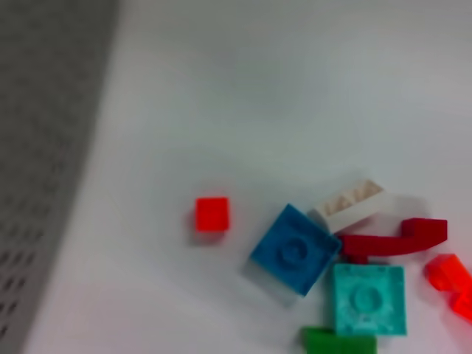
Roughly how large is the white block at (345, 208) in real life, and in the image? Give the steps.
Real size ~ 3.1 cm
Edges: (325, 220), (383, 188)
Size in the image = sqrt((383 - 325)**2 + (220 - 188)**2) = 66 px
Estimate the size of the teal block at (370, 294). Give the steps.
Real size ~ 3.1 cm
Edges: (370, 265), (370, 334)
Size in the image = 334 - 265 = 69 px
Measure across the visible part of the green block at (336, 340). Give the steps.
Real size ~ 3.3 cm
Edges: (302, 340), (376, 340)
Size in the image = 376 - 302 = 74 px
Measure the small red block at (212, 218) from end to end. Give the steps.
Real size ~ 1.6 cm
Edges: (212, 198), (212, 231)
Size in the image = 231 - 198 = 33 px
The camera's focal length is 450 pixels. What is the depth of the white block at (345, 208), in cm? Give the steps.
Distance from the camera = focal length * real size / size in the image = 450 * 3.1 / 66 = 21.1 cm
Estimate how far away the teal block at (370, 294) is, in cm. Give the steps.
Distance from the camera = focal length * real size / size in the image = 450 * 3.1 / 69 = 20.2 cm
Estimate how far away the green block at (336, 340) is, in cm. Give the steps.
Distance from the camera = focal length * real size / size in the image = 450 * 3.3 / 74 = 20.1 cm
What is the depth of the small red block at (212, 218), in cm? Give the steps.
Distance from the camera = focal length * real size / size in the image = 450 * 1.6 / 33 = 21.8 cm
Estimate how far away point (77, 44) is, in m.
0.183
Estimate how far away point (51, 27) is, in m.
0.162
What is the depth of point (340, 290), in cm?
20.9
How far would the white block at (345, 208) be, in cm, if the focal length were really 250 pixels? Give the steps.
Distance from the camera = focal length * real size / size in the image = 250 * 3.1 / 66 = 11.7 cm
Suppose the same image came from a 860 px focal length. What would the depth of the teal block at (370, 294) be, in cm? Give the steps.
Distance from the camera = focal length * real size / size in the image = 860 * 3.1 / 69 = 38.6 cm
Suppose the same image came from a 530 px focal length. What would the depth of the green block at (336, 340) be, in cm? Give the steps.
Distance from the camera = focal length * real size / size in the image = 530 * 3.3 / 74 = 23.6 cm
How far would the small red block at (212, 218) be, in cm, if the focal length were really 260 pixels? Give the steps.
Distance from the camera = focal length * real size / size in the image = 260 * 1.6 / 33 = 12.6 cm
